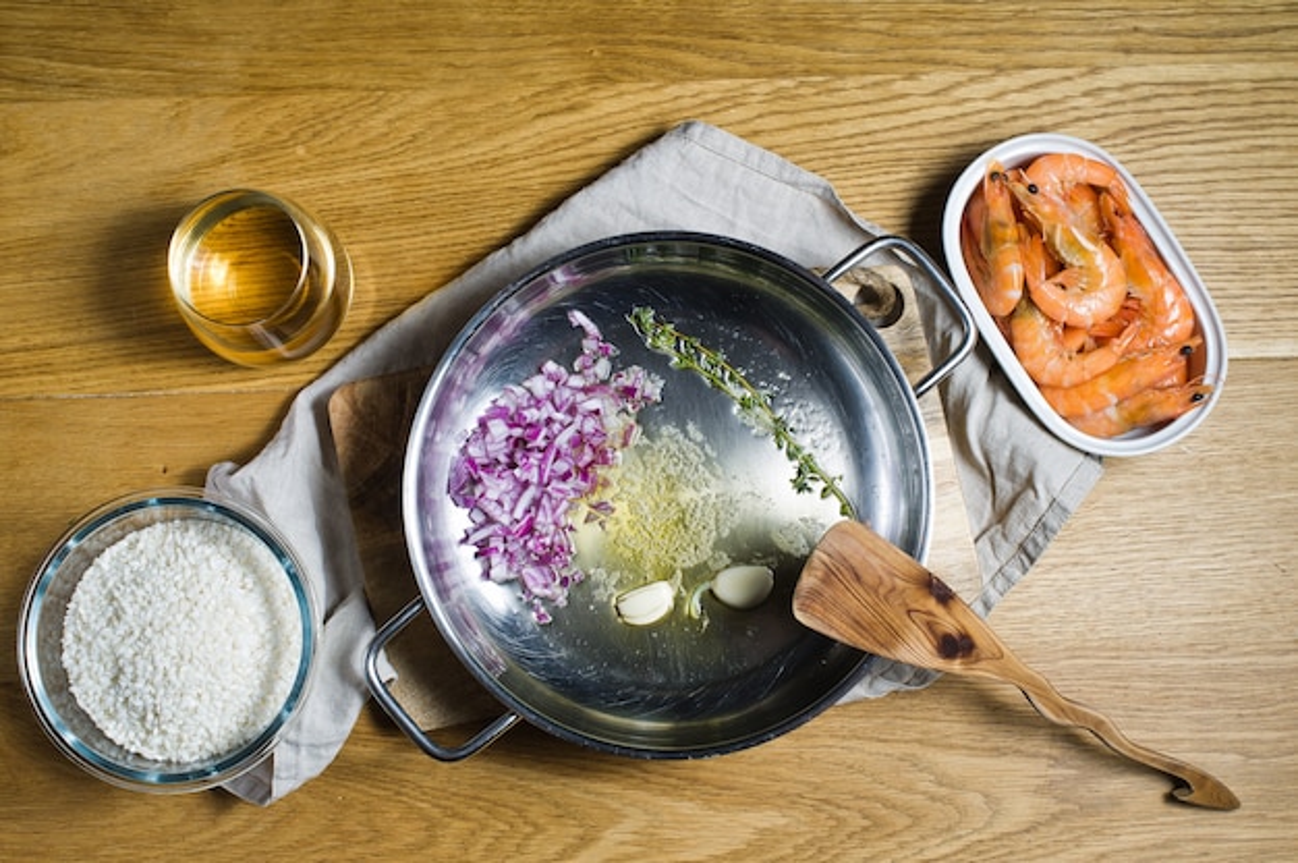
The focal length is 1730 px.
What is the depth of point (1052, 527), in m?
0.950
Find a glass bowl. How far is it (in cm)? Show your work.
Location: (57, 619)
Endpoints: (69, 758), (254, 513)
Size in pixels = √((254 − 69)² + (758 − 513)²) = 307 px
Actual size ≈ 16.2 cm
Distance from the camera = focal length × actual size / size in pixels = 1730 × 16.2 / 307 = 91.3 cm
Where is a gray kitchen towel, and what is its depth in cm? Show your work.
Location: (631, 204)
Endpoints: (214, 490), (948, 328)
Size in pixels = √((948 − 214)² + (490 − 328)²) = 752 px
Actual size ≈ 41.3 cm
Distance from the camera = focal length × actual size / size in pixels = 1730 × 41.3 / 752 = 95.0 cm
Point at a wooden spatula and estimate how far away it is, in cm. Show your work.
Location: (948, 637)
Endpoints: (811, 559), (1234, 808)
Size in pixels = √((1234 − 811)² + (808 − 559)²) = 491 px
Actual size ≈ 24.8 cm
Distance from the camera = focal length × actual size / size in pixels = 1730 × 24.8 / 491 = 87.4 cm
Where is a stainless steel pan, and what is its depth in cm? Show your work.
Location: (674, 652)
Endpoints: (450, 760), (886, 237)
Size in pixels = √((886 − 450)² + (760 − 237)²) = 681 px
Actual size ≈ 37.1 cm
Distance from the camera = focal length × actual size / size in pixels = 1730 × 37.1 / 681 = 94.2 cm
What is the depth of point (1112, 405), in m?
0.954
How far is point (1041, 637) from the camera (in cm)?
97.3
